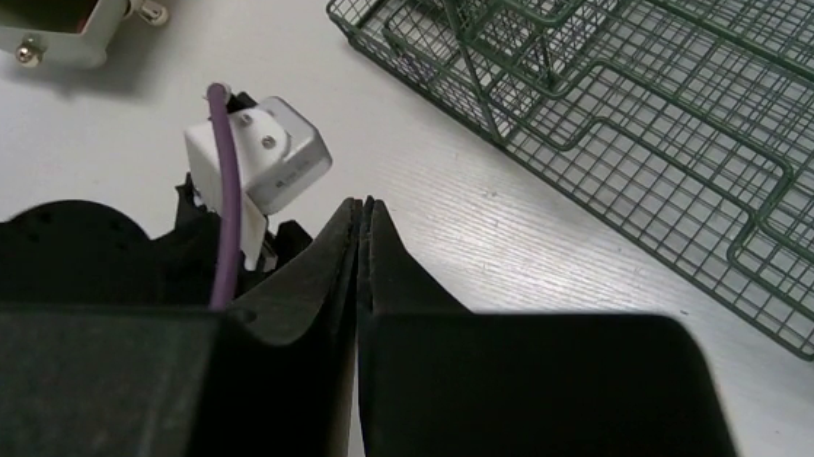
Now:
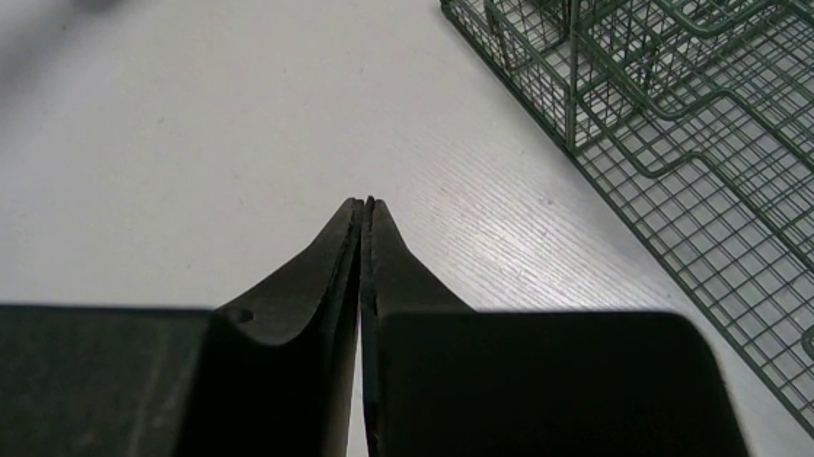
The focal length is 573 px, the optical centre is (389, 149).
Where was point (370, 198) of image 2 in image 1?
on the gripper
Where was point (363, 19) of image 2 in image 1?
[279, 72]
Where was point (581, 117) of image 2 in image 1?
[495, 112]
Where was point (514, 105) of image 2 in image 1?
[438, 114]
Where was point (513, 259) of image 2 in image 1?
[474, 257]
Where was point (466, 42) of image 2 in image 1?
[380, 68]
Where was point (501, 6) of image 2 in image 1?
[403, 26]
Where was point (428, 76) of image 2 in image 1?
[353, 109]
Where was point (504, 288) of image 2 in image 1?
[473, 286]
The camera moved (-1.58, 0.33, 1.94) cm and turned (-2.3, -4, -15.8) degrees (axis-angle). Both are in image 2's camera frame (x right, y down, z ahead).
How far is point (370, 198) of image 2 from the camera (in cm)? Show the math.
In image 1: it moves with the camera, so can't triangulate
Estimated depth ≈ 15.6 cm
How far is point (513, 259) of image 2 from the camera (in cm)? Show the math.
In image 1: (474, 257)
Lens distortion: small
Corrected for the turn = (474, 257) rotated by (2.3, 4, 15.8) degrees = (484, 259)
Parallax in x = 484 − 513 = -29 px
Pixels from centre = 484 − 389 = 95 px
Depth = (focal length × move right − pixels from centre × move ahead) / parallax = (573 × (-1.58) − 95 × 1.94) / (-29) = (-905.34 − 184.3) / (-29) = -1089.64 / (-29) = 37.6 cm
